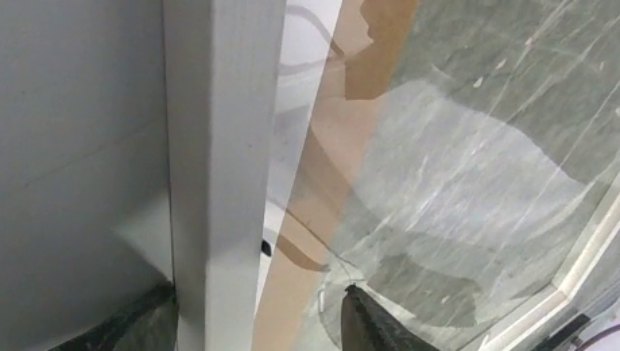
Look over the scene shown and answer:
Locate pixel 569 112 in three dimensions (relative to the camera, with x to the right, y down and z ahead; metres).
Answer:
(0.113, -0.027, 0.263)

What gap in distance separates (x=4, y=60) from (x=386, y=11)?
87 mm

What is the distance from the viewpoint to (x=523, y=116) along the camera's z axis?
23.4 cm

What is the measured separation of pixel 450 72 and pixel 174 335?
111 mm

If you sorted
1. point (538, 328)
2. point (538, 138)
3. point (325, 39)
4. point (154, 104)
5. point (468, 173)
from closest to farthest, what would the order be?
1. point (154, 104)
2. point (325, 39)
3. point (468, 173)
4. point (538, 138)
5. point (538, 328)

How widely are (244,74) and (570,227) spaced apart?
33.6 cm

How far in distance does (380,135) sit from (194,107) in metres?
0.078

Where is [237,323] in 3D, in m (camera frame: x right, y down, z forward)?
(-0.019, 0.039, 0.150)

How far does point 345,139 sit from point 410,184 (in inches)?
1.98

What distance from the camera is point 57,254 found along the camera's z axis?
0.377ft

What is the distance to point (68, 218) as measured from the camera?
0.112 m

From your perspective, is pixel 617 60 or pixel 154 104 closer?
pixel 154 104

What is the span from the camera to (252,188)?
0.407 ft

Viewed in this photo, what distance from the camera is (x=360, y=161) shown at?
0.573 ft

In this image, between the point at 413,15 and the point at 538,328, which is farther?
the point at 538,328

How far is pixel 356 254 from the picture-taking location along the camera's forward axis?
0.686 ft

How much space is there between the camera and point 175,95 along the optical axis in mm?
110

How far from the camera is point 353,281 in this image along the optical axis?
0.727ft

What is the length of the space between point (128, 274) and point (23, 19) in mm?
65

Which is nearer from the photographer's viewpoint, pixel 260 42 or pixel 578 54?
pixel 260 42

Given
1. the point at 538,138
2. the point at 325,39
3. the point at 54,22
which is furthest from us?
the point at 538,138

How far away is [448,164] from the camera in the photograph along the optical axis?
0.215 metres

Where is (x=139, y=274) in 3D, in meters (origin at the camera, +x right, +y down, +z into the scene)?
(-0.041, 0.024, 0.135)
